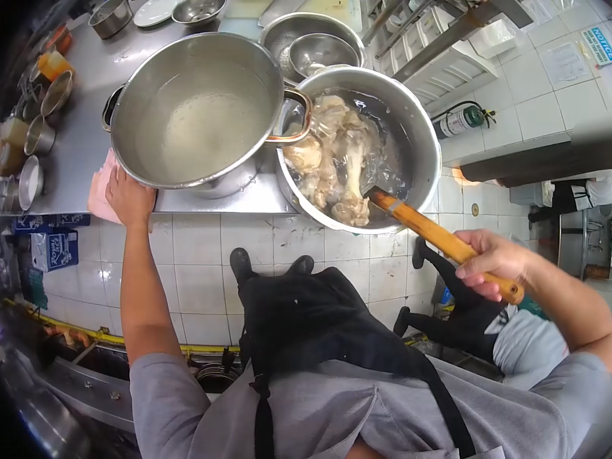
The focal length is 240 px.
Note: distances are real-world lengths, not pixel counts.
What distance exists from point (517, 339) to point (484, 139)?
118.9 cm

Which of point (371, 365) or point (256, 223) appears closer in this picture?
point (371, 365)

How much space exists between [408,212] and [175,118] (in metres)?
0.41

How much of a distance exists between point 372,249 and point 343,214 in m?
1.17

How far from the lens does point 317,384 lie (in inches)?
8.49

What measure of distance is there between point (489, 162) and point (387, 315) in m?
1.67

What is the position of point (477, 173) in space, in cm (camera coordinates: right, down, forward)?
(151.0, -50.5, 164.1)

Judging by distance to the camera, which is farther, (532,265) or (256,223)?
(256,223)

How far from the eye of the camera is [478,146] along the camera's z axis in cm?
115.2

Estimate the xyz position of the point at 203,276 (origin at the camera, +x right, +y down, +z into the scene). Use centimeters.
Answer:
(-60.1, 27.0, 125.7)

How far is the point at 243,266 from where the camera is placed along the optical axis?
1.29 meters

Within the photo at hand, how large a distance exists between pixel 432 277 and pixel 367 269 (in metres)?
0.59

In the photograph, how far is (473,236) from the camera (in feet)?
0.90

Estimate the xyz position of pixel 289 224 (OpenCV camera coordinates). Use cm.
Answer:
(-9.3, -2.6, 134.2)

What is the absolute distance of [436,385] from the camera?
192 millimetres

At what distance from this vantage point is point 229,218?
1278 millimetres

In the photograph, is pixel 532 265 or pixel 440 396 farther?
pixel 532 265

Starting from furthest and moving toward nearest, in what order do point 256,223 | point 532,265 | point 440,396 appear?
point 256,223
point 532,265
point 440,396

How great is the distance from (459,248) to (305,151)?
0.925 ft

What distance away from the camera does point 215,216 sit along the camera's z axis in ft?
4.17

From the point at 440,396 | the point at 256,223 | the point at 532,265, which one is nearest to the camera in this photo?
the point at 440,396

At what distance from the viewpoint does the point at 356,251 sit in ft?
4.77

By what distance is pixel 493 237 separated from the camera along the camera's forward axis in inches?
9.44
